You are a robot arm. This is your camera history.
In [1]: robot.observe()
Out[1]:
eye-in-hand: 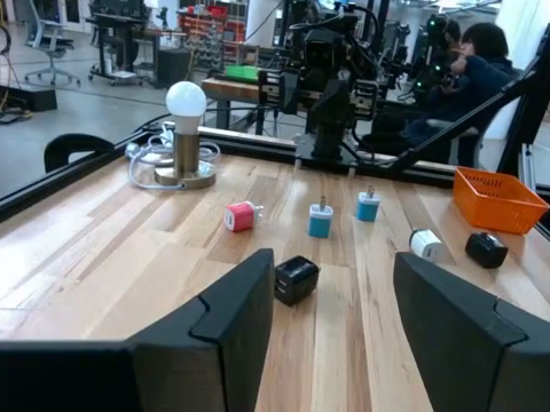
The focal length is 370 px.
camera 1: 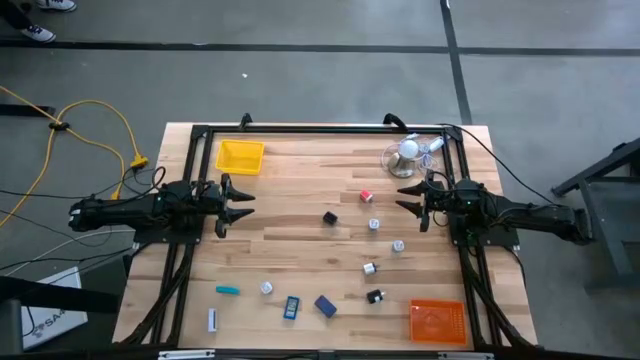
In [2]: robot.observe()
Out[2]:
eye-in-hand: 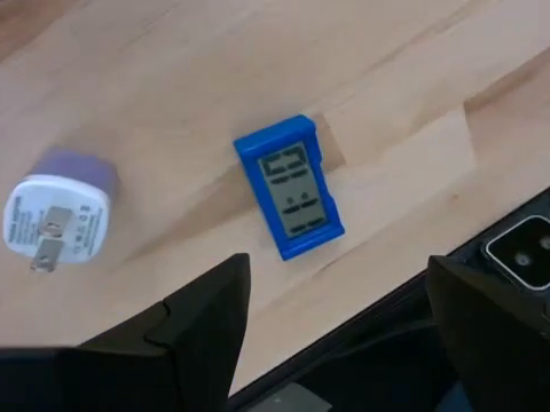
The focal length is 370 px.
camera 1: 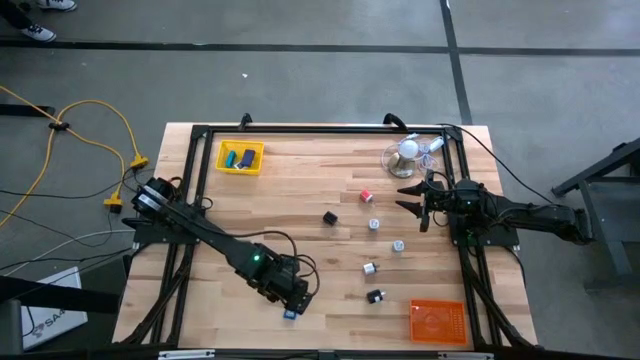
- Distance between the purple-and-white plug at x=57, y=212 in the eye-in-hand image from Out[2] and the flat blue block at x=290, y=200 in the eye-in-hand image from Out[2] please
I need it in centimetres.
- 9.0 centimeters
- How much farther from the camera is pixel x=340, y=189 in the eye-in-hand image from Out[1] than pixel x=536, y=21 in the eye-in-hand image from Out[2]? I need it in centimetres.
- 50.2 centimeters
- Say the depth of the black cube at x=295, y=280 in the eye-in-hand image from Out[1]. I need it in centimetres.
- 36.8 centimeters
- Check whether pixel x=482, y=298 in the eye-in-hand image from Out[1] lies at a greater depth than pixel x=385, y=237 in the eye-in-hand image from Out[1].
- No
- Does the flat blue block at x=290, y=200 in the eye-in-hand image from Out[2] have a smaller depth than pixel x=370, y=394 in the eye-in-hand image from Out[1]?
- Yes
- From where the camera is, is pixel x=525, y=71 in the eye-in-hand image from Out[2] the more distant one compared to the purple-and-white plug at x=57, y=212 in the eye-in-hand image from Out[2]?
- Yes
